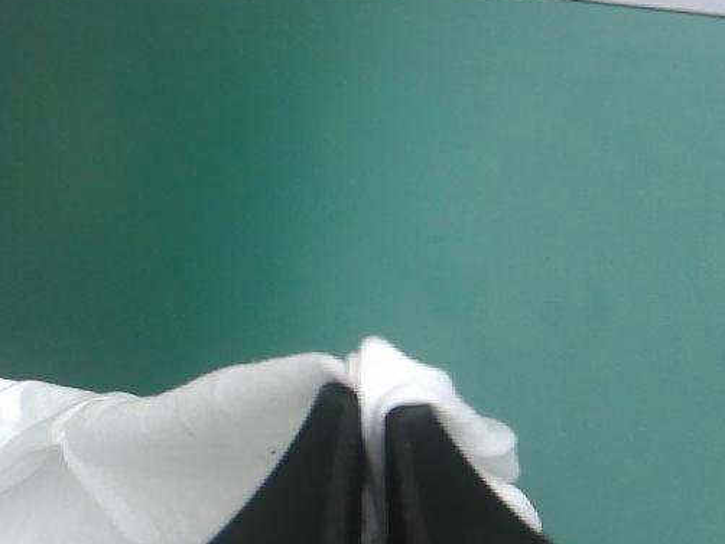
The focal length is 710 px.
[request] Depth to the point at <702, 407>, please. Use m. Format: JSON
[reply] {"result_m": 0.318}
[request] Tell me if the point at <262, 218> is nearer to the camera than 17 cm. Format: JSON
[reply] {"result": false}
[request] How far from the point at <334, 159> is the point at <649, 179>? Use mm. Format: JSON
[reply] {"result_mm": 157}
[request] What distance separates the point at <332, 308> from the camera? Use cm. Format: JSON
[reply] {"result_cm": 34.4}
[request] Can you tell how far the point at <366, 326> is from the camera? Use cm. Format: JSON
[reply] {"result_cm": 34.0}
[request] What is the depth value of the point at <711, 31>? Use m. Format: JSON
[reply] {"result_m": 0.376}
